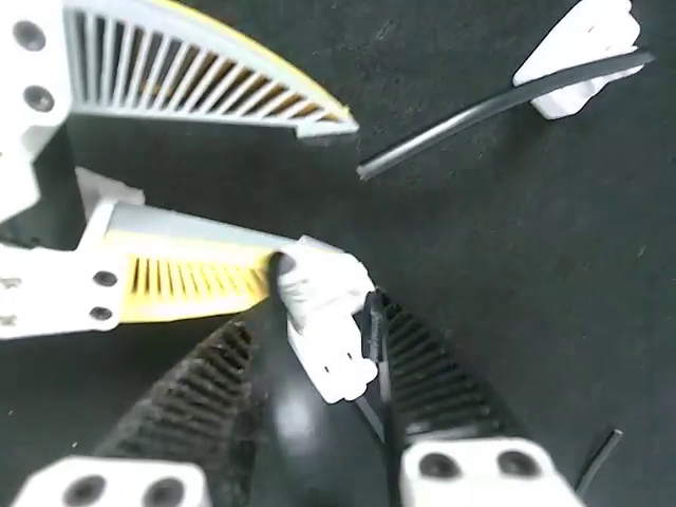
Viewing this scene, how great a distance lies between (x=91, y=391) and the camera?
0.207 meters

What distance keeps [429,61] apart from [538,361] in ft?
0.527

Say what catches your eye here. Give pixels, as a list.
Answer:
- white corded connector (329, 306)

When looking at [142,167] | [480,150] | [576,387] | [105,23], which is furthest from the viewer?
[576,387]

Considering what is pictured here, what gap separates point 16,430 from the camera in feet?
0.666

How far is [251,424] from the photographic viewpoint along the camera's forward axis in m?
0.094

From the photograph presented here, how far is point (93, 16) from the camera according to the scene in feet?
0.268

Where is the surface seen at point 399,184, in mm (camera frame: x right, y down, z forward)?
(31, -28, 219)

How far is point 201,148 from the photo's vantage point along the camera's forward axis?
199 millimetres

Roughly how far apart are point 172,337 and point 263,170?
0.273 ft

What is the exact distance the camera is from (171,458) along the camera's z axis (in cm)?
7.7

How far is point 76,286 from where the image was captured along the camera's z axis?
10.6cm

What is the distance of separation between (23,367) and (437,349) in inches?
7.10

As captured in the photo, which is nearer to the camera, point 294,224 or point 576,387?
point 294,224

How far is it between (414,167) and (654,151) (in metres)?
0.124

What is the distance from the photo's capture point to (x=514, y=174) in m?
0.228

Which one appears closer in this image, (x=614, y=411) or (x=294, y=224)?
(x=294, y=224)

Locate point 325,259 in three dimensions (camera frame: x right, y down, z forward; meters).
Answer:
(-0.002, 0.004, 0.139)
